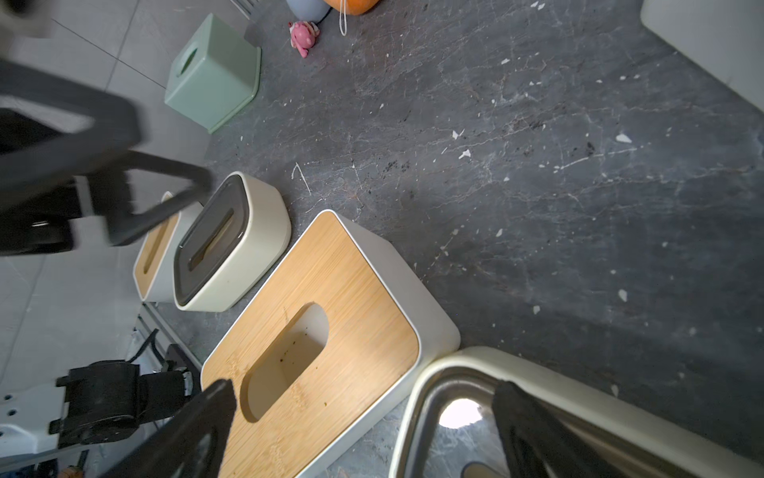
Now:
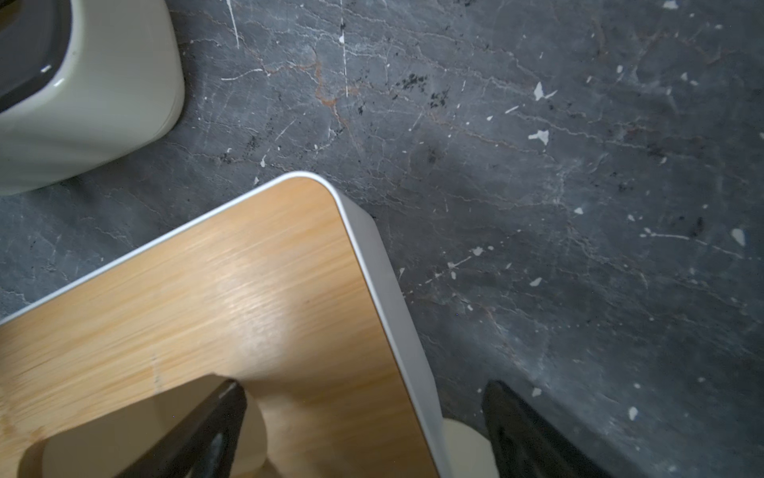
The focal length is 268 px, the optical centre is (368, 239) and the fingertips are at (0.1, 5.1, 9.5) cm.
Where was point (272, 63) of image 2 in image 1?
[325, 193]
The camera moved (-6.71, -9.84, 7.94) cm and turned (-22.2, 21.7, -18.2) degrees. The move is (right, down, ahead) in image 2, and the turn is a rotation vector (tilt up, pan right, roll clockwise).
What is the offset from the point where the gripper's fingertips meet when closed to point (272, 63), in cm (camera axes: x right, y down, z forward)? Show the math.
Same point in image 1: (325, 193)
Lens distortion: small, but non-square pixels can throw off triangulation
Depth by eye ≈ 18.6 cm
Right of the camera ≈ -6.6 cm
Down from the camera ≈ -11.4 cm
Offset = (right, down, depth) − fingertips = (-6.6, -11.4, 18.6) − (0.1, 5.1, 9.5) = (-6.7, -16.5, 9.1) cm
Would closing now pinch that exact spot? no
